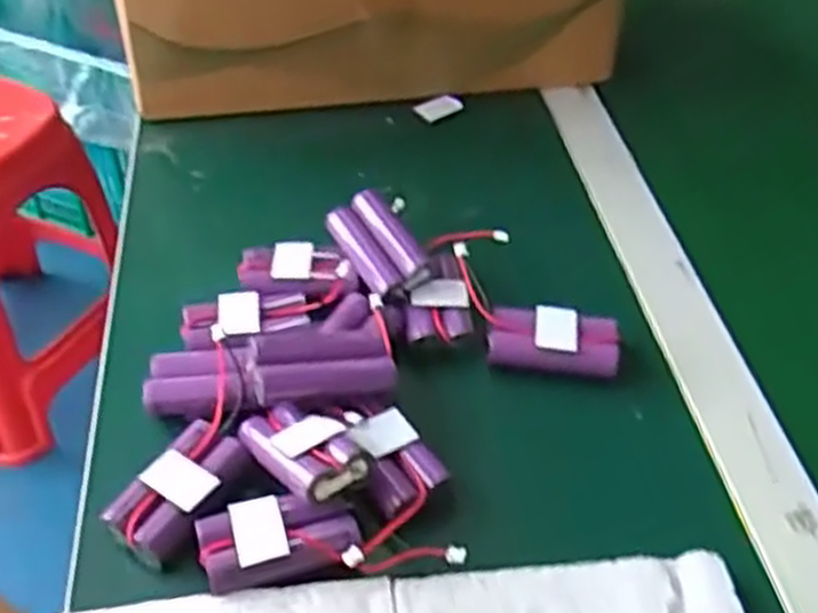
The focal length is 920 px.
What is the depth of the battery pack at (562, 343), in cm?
48.5
